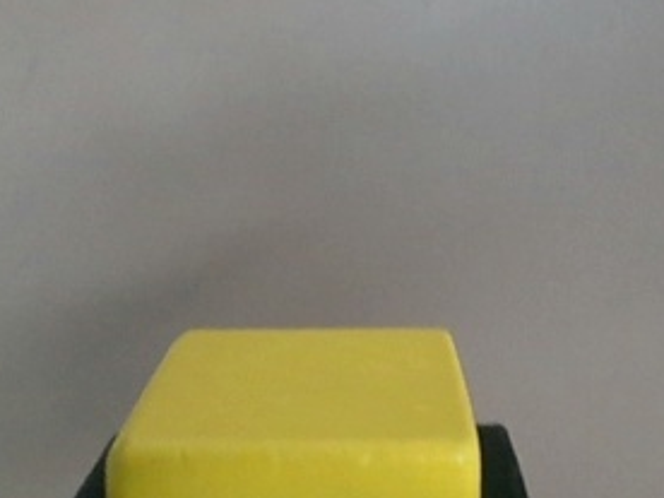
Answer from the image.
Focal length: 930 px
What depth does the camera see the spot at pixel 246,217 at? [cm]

47.0 cm

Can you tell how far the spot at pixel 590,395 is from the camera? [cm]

48.1 cm

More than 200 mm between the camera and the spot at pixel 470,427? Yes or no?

no

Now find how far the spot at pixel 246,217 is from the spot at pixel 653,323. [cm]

21.1 cm

